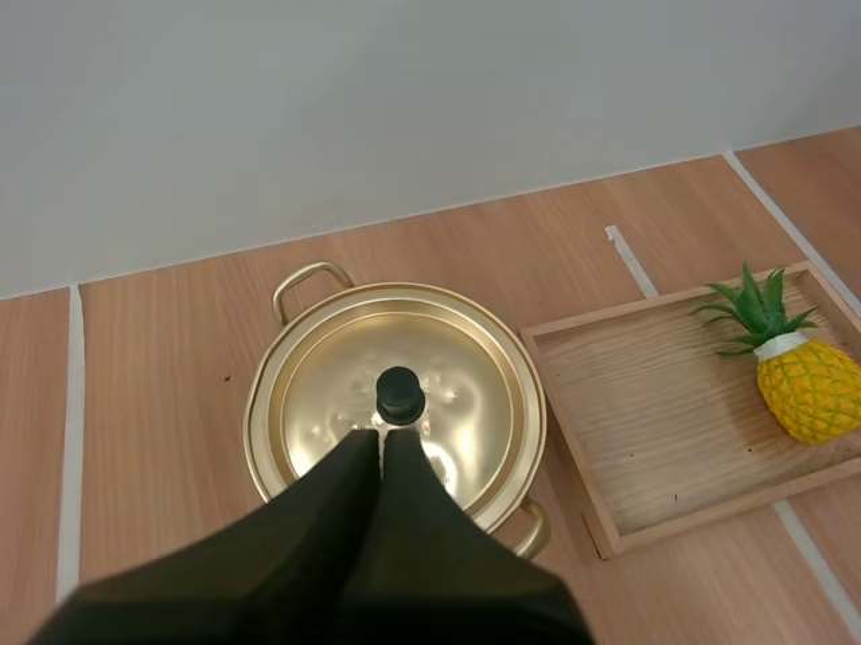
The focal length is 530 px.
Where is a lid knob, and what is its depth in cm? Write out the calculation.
Pixel: (400, 393)
Opposite edges: (376, 396), (424, 396)
Apparent size = 424 - 376 = 48 px
True size ≈ 2.7 cm
Distance from the camera = focal length × true size / apparent size = 530 × 2.7 / 48 = 29.8 cm
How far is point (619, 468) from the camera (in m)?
0.348
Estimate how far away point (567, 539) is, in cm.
33.2
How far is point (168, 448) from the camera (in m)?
0.353
